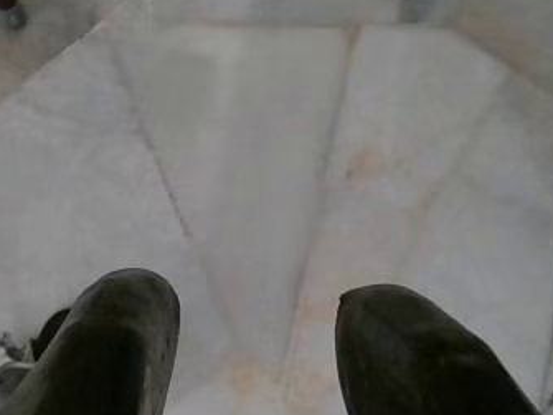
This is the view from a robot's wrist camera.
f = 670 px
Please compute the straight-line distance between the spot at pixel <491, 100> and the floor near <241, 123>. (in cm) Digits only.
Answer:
24.5
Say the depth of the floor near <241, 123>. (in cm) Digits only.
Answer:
64.4
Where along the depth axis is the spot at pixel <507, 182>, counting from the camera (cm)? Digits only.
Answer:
68.1
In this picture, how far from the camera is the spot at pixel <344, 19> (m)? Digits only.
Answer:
0.665
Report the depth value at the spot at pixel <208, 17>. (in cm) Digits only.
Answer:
64.6
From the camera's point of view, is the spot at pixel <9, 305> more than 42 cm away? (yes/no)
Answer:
Yes.
